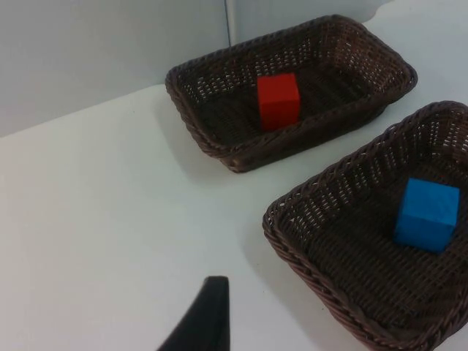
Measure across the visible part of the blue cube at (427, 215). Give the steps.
Actual span ≈ 6.9 cm
Edge pixels: (420, 248), (435, 183)
Apparent span = √((435 - 420)² + (248 - 183)²) = 67 px
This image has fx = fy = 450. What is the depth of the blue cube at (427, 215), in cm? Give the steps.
Distance = focal length · actual span / apparent span = 450 · 6.9 / 67 = 46.3 cm
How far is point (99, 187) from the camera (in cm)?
58.1
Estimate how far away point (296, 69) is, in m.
0.674
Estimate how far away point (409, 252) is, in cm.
47.2
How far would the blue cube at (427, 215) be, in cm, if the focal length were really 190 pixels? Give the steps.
Distance = focal length · actual span / apparent span = 190 · 6.9 / 67 = 19.6 cm
